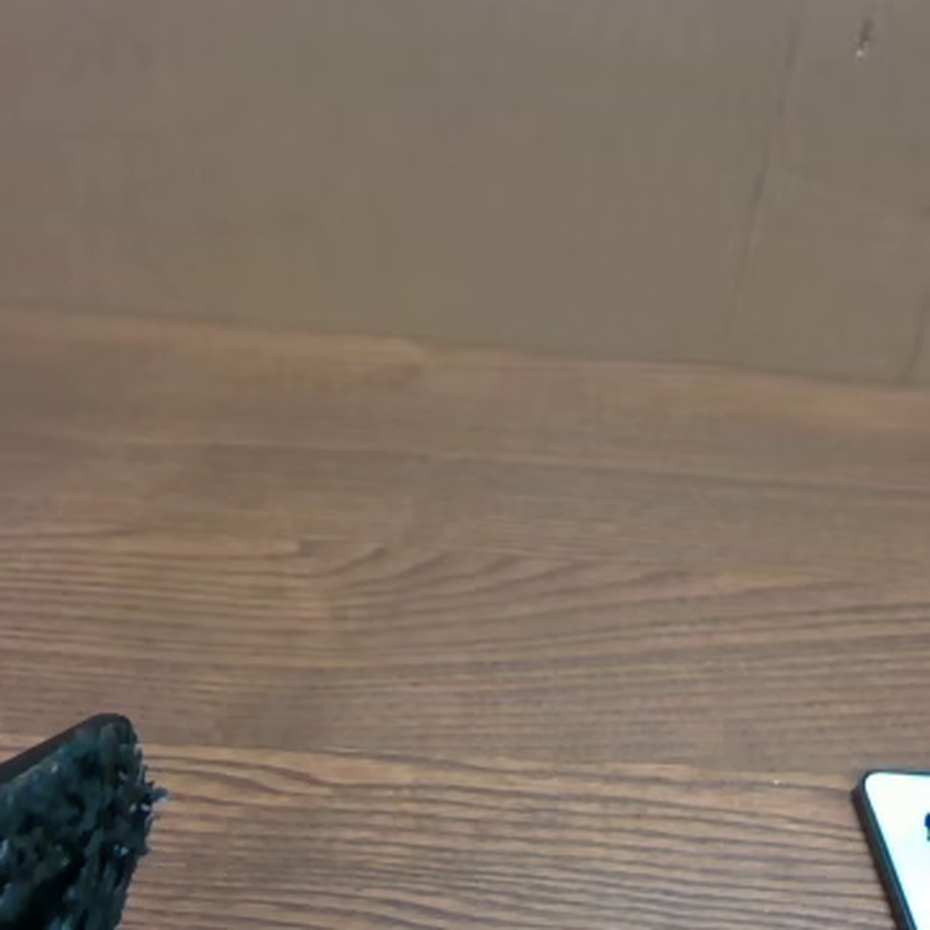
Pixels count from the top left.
- How much more forward travel do the fingers need to be level with the phone in centimetres?
- Roughly 14.7 cm ahead of the tips.
- The phone, left or right of the fingertips, and how much in centimetres?
- Close to 12.1 cm to the right.
